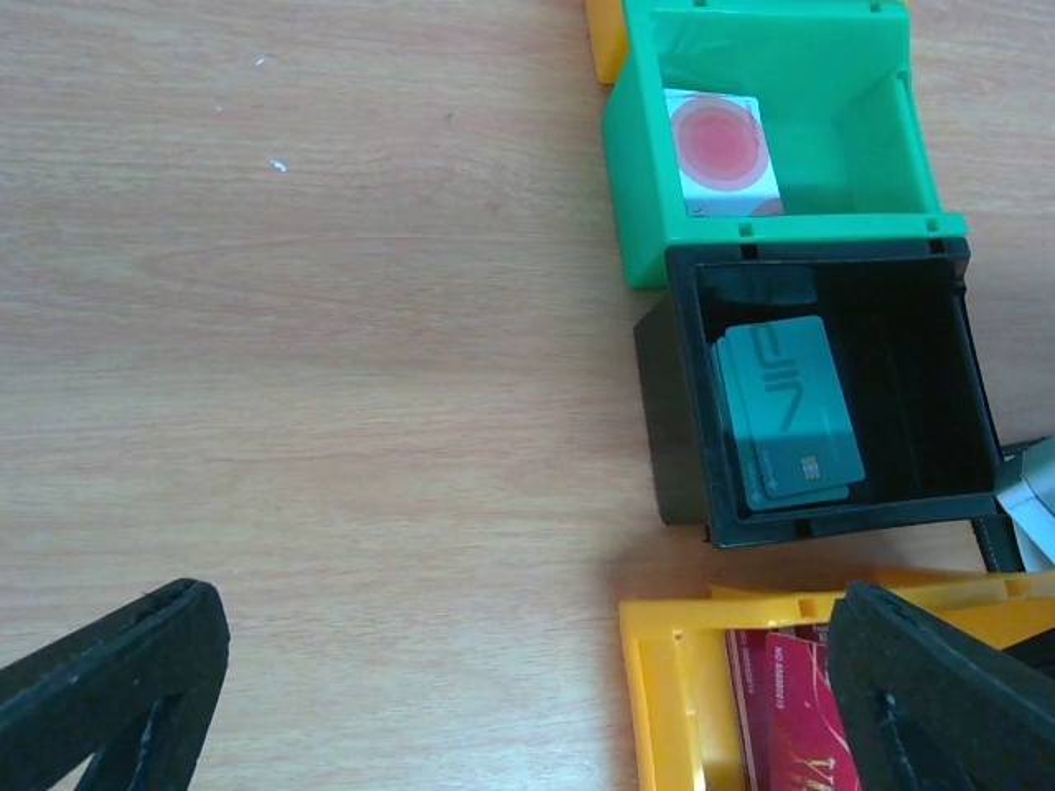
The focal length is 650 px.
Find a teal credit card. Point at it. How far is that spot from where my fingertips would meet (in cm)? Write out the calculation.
Where the fingertips would meet: pixel (526, 619), depth ≈ 9.5 cm
Teal credit card: pixel (782, 361), depth ≈ 32.1 cm
Ahead = object depth − fingertip depth = 32.1 − 9.5 = 22.6 cm
Right of the fingertips ≈ 12.9 cm
Down from the fingertips ≈ -4.8 cm
Straight-line distance = √(ahead² + right² + down²) = √(22.6² + 12.9² + (-4.8)²) = 26.5 cm
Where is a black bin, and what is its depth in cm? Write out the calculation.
Pixel: (887, 297)
Opposite edges: (645, 405), (977, 364)
Size in pixels = √((977 − 645)² + (405 − 364)²) = 335 px
Physical size ≈ 16.2 cm
Distance from the camera = focal length × physical size / size in pixels = 650 × 16.2 / 335 = 31.4 cm
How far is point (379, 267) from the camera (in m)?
0.320
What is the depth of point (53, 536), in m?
0.273
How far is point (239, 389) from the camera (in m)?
0.297
